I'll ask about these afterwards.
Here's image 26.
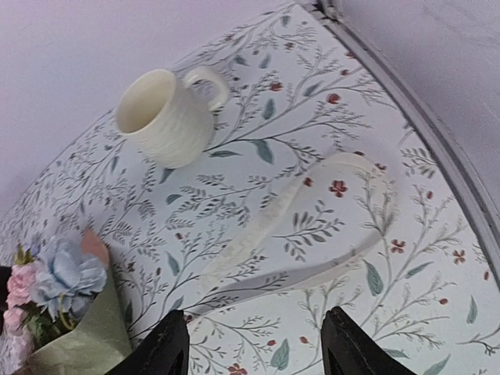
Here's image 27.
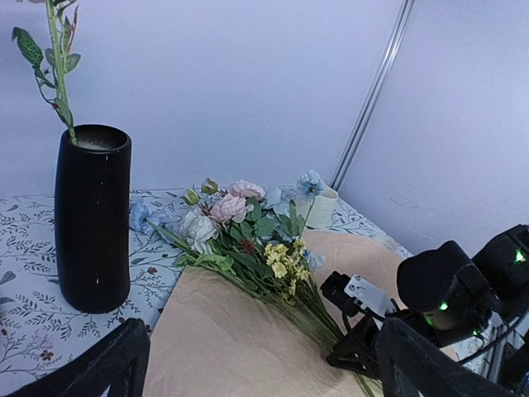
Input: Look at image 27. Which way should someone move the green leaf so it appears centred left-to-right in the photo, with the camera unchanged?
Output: right
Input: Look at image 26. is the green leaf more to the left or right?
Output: right
